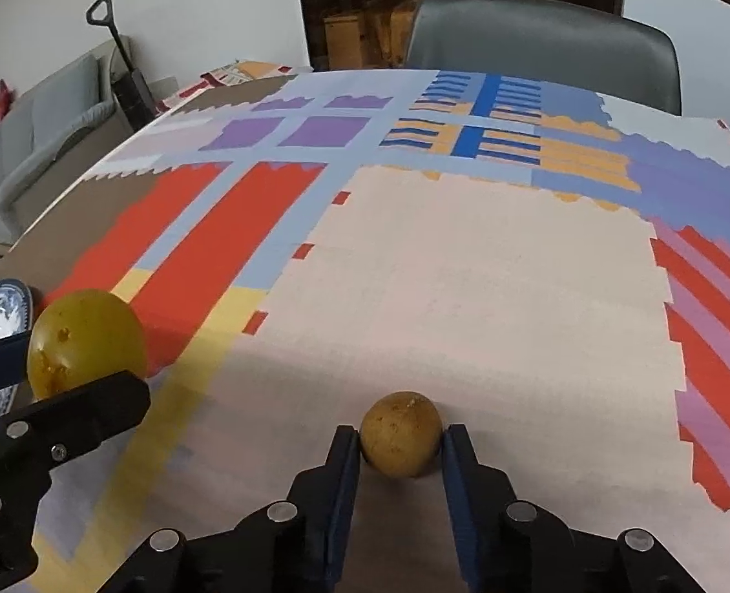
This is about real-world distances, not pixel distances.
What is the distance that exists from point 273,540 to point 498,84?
44.8 cm

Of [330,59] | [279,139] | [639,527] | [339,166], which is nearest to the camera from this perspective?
[639,527]

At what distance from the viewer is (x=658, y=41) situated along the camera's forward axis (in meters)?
0.333

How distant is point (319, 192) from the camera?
24.6cm

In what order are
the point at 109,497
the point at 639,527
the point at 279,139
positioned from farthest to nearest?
the point at 279,139
the point at 109,497
the point at 639,527

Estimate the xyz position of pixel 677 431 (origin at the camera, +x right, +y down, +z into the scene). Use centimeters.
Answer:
(11.9, 5.0, 11.2)

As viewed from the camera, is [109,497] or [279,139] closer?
[109,497]

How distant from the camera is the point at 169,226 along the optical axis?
0.248 m

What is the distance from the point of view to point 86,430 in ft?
0.283

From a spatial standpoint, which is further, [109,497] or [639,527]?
[109,497]

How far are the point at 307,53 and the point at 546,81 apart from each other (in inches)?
34.16

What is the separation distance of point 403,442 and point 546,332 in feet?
0.271

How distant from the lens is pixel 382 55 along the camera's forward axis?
42.19 inches

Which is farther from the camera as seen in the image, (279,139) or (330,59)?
(330,59)

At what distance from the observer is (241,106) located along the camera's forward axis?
41.2 centimetres

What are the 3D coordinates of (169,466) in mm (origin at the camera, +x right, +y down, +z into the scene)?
(-78, 64, 132)

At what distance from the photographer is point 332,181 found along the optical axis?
25.2cm

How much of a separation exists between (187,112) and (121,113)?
64.75 inches

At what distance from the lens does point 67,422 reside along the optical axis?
0.267ft

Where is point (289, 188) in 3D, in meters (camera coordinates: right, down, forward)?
(-0.050, -0.071, 0.254)

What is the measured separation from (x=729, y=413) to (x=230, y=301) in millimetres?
237

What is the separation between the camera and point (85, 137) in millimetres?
1413

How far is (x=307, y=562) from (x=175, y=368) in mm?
125
